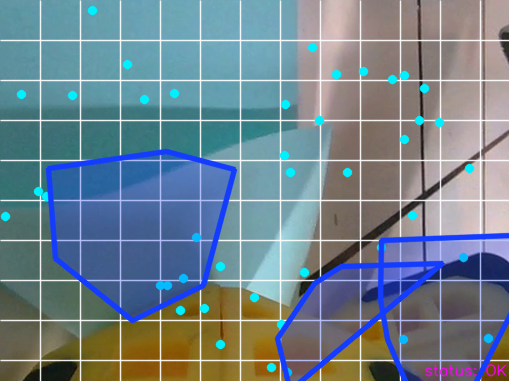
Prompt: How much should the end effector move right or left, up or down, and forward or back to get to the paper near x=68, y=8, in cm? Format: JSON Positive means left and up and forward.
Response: {"left_cm": 2.3, "up_cm": 5.8, "forward_cm": 0.6}

